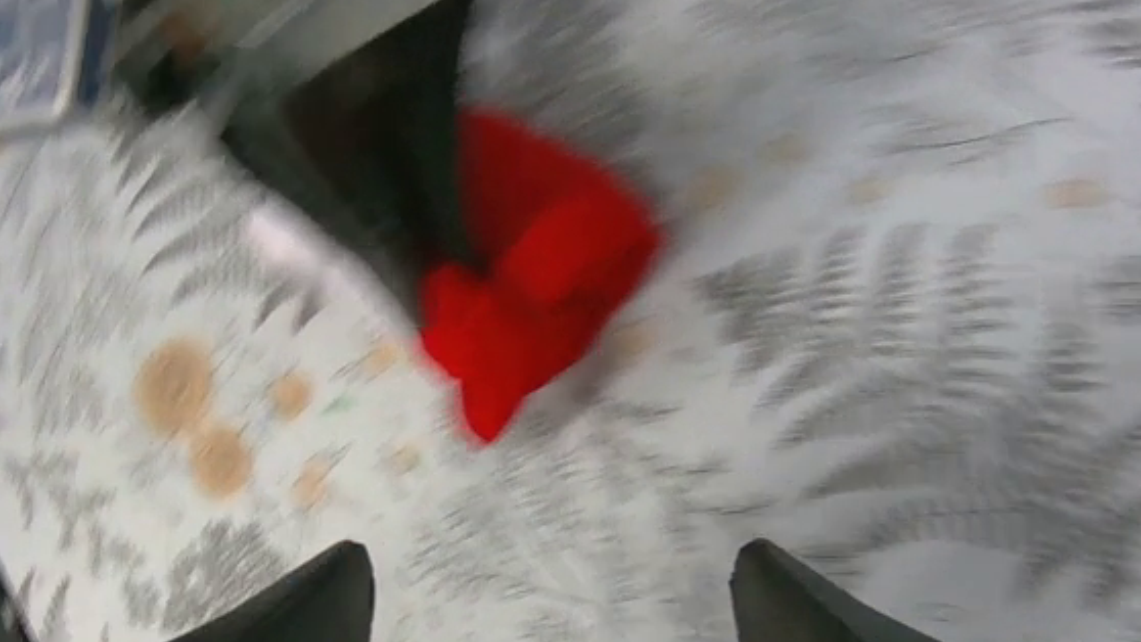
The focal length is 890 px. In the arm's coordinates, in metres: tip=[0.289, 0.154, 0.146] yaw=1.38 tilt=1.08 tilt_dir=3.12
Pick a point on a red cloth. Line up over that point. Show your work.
Red cloth: at (563, 232)
Where the gripper would land: (694, 582)
Gap right in the picture ≈ -0.029 m
Gap up in the picture ≈ 0.104 m
Picture right, in the arm's axes = (cos(yaw), sin(yaw)) = (cos(1.38), sin(1.38)) = (0.190, 0.982)
Picture up, in the arm's axes = (-sin(yaw), cos(yaw)) = (-0.982, 0.190)
Move = gap right × picture right + gap up × picture up = -0.029 × (0.190, 0.982) + 0.104 × (-0.982, 0.190) = (-0.108, -0.009) m
Goal = tip + move = (0.289, 0.154) + (-0.108, -0.009) = (0.181, 0.145) m
Length of the move = √((-0.108)² + (-0.009)²) = 0.108 m
Lined up before the move (within 0.02 m)? 0.108 ≥ 0.02, so no
